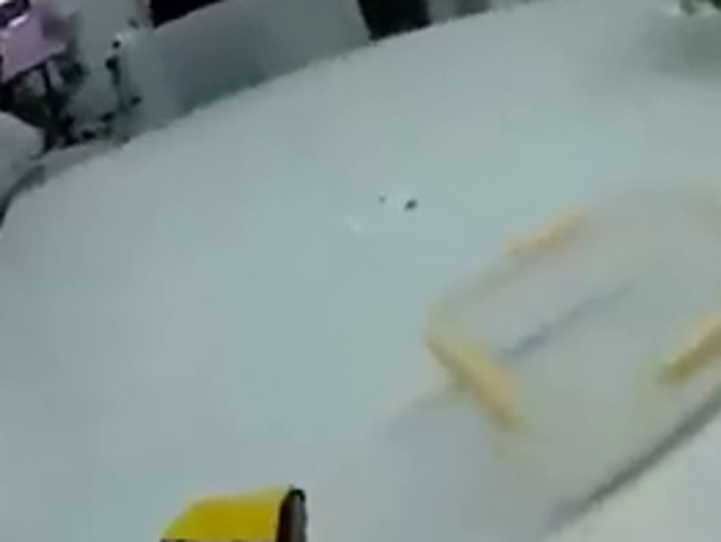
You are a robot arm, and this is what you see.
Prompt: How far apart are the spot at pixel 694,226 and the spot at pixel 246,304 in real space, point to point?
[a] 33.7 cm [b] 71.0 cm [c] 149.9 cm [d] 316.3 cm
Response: [a]

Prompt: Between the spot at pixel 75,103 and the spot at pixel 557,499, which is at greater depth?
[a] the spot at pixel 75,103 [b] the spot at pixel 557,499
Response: [a]

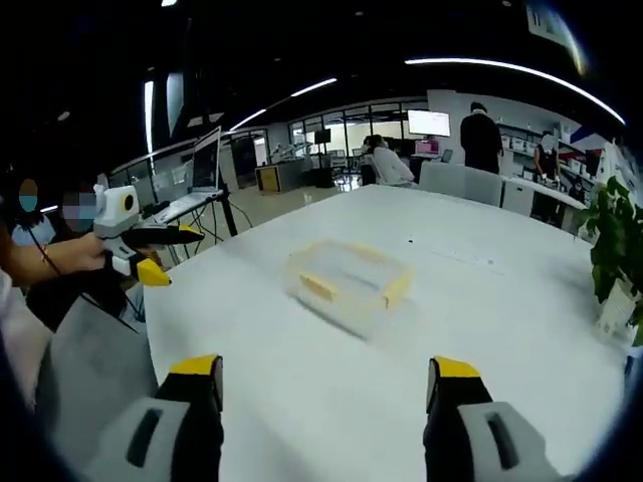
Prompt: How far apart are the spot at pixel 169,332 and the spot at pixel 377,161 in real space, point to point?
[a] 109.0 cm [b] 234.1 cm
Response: [b]

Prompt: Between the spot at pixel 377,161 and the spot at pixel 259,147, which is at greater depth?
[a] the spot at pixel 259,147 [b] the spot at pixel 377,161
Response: [a]

